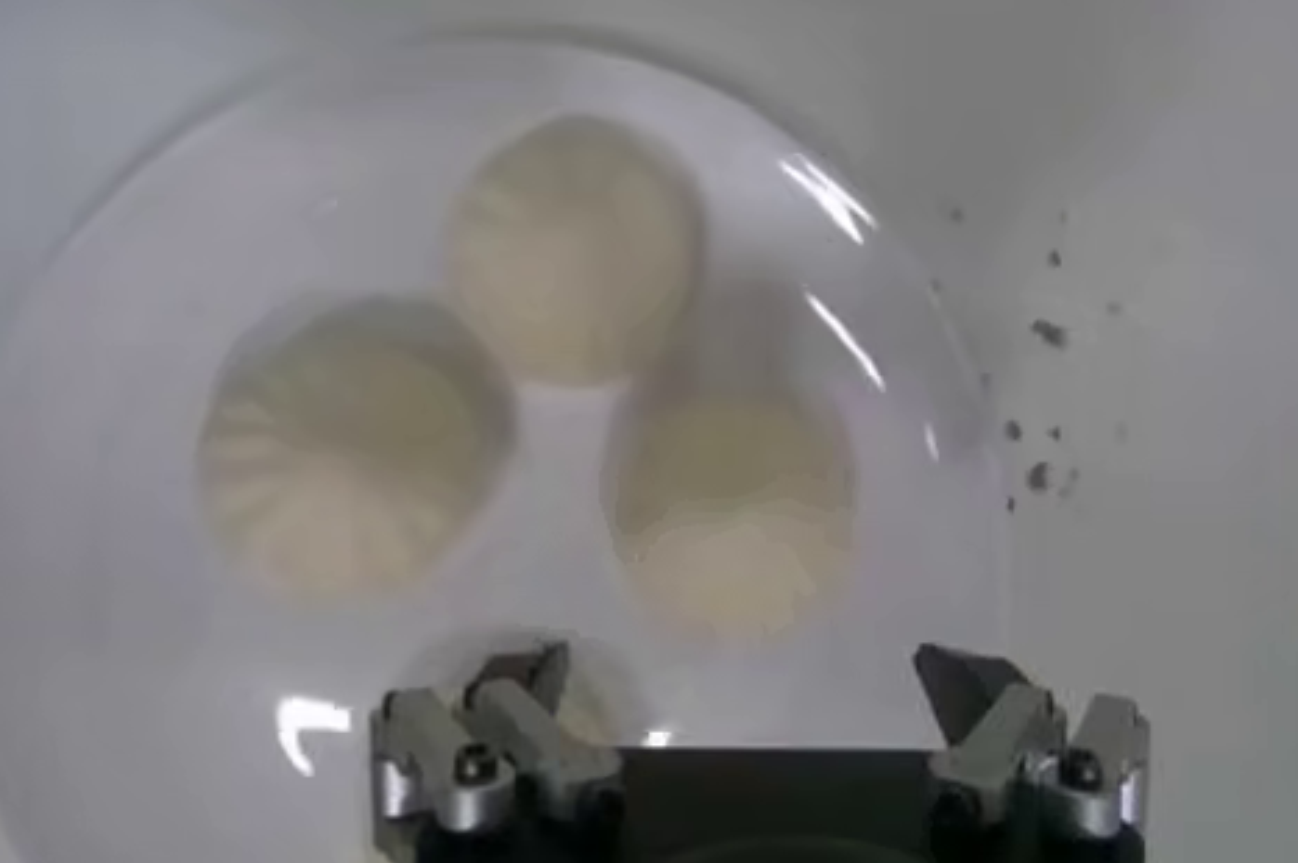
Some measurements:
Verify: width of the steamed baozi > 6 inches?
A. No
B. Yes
A. No
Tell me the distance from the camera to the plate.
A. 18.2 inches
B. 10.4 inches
B. 10.4 inches
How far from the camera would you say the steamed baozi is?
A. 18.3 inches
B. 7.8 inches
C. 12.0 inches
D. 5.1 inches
C. 12.0 inches
